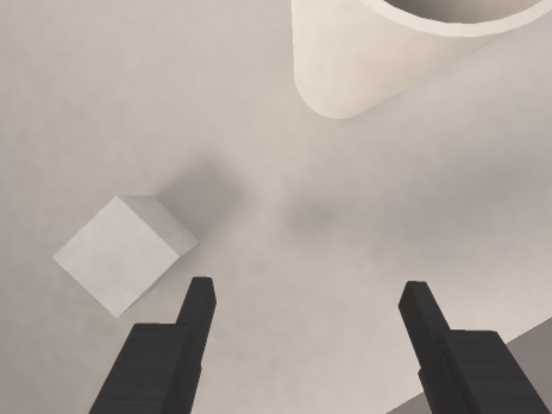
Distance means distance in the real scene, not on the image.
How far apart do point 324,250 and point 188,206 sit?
0.09m

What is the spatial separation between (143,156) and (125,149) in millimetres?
11

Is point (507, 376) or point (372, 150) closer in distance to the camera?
point (507, 376)

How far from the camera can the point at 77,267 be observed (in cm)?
13.2

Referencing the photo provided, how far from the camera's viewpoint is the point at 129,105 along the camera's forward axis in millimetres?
169

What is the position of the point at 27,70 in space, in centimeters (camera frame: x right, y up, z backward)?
(-14.5, 8.0, -16.7)

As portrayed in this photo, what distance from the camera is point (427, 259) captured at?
17.7 centimetres

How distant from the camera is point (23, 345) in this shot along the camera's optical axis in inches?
6.80

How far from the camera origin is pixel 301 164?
0.568ft

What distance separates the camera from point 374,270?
177 millimetres

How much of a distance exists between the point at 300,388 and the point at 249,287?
0.236 feet

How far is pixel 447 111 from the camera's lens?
174mm

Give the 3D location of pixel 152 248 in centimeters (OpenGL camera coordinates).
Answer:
(-5.7, -1.9, -13.2)

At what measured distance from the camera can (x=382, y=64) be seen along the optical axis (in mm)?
84

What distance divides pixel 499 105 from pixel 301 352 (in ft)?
0.67

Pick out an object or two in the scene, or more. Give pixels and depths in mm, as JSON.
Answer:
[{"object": "cup", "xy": [396, 43], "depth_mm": 70}, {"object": "block", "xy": [126, 251], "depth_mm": 132}]
